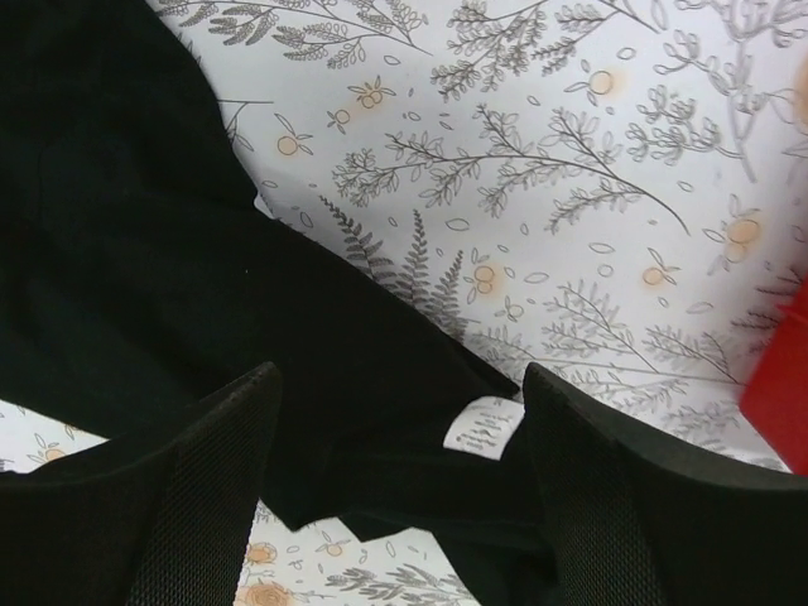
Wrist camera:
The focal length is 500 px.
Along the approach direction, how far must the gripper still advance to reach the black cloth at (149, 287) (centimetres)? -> 6.8
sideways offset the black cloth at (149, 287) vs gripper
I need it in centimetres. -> left 11.3
